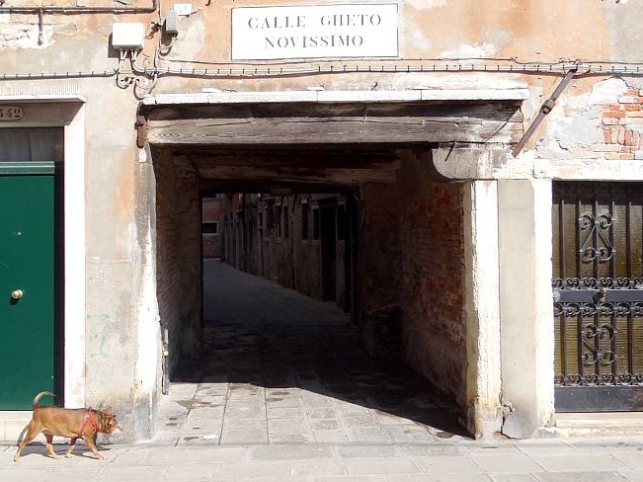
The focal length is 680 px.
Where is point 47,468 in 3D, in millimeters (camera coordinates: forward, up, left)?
(4725, -1600, 1922)

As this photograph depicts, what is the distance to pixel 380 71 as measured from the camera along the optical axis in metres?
5.36

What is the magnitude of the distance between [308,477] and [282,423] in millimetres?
1301

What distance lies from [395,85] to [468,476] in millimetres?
2951

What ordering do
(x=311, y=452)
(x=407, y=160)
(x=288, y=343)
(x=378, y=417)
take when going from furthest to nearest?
(x=288, y=343)
(x=407, y=160)
(x=378, y=417)
(x=311, y=452)

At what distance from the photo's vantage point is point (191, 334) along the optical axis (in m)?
8.61

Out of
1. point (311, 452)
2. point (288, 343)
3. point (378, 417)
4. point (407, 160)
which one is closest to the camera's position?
point (311, 452)

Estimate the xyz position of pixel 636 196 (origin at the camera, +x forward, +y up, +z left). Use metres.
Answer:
(5.63, 0.37, -2.60)

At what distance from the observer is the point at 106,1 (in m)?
5.33

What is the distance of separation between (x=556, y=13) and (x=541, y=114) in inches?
32.7

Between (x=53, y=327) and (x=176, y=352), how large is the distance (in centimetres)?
260

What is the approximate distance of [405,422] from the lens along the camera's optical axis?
587 centimetres

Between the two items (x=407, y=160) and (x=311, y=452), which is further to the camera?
(x=407, y=160)

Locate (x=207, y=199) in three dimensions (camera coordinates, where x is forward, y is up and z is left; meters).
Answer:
(41.02, 2.55, 6.91)

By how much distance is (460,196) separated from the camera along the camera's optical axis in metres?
5.84

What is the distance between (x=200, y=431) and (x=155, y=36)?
3.23 m

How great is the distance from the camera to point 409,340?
8.26 metres

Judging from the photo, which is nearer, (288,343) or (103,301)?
(103,301)

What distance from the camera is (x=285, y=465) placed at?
476cm

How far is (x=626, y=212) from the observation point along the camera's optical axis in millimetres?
5629

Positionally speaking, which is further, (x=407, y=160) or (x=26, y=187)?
(x=407, y=160)

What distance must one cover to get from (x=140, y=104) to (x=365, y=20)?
190cm

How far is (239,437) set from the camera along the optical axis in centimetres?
544
